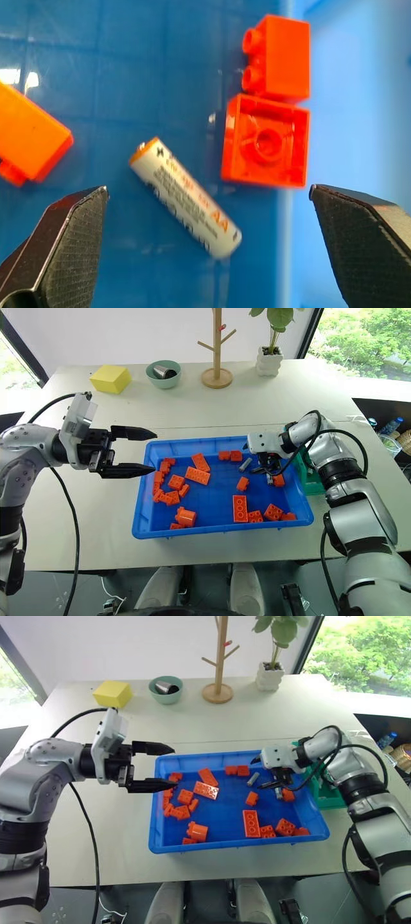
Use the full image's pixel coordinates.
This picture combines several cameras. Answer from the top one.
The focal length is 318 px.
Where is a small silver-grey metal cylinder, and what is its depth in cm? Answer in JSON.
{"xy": [186, 196], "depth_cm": 11.6}
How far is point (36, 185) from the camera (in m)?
0.118
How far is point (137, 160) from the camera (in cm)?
11.7
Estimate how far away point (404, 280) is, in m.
0.062
